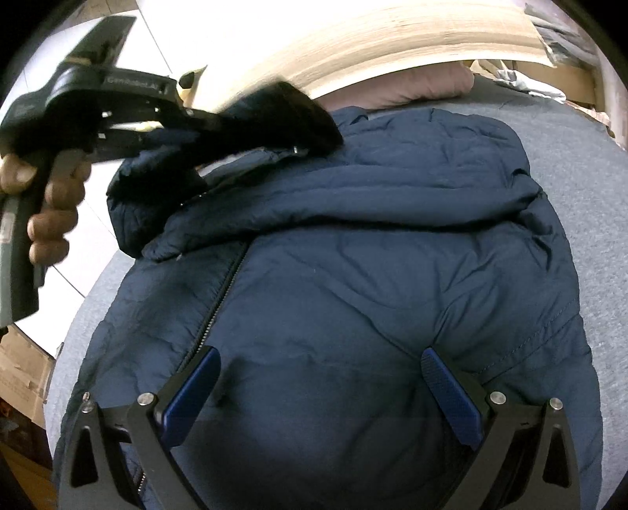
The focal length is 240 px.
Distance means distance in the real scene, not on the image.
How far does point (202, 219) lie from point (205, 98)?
534mm

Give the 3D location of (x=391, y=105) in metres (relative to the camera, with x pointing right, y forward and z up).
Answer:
(0.172, 0.442, 0.395)

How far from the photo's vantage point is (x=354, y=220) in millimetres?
154

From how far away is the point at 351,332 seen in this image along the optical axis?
10.6 cm

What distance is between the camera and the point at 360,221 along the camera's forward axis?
0.153m

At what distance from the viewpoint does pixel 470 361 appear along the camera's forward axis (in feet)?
0.274

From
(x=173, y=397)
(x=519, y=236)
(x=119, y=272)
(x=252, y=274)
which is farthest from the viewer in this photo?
(x=119, y=272)

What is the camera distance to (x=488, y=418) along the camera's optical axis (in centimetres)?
5.3

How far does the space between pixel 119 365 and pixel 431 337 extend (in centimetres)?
21.6

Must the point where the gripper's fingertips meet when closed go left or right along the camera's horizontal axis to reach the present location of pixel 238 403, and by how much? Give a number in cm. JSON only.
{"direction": "left", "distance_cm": 3.8}

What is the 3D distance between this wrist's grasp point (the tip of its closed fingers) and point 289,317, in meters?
0.025

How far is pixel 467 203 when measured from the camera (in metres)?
0.129

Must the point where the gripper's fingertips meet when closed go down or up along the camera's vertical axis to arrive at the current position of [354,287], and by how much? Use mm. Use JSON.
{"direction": "up", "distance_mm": 31}

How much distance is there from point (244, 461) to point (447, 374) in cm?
8.9

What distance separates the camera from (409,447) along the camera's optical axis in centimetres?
6.9

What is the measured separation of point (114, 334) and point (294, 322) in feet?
0.638

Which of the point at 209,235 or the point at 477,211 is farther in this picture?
the point at 209,235

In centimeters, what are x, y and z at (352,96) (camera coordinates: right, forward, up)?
(7.9, 42.8, 40.0)

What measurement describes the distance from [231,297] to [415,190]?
13.9 cm

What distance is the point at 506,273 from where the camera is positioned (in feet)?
0.297

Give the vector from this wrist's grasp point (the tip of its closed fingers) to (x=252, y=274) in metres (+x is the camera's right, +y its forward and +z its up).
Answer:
(-0.042, 0.021, 0.037)

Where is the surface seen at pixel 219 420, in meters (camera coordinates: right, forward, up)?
(-0.046, 0.093, -0.068)

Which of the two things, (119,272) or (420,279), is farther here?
(119,272)

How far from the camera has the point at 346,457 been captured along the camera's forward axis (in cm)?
7.2

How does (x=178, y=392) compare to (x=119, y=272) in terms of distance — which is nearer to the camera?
(x=178, y=392)

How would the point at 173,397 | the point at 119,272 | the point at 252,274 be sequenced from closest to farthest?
the point at 173,397, the point at 252,274, the point at 119,272

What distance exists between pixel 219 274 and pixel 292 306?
0.267 ft
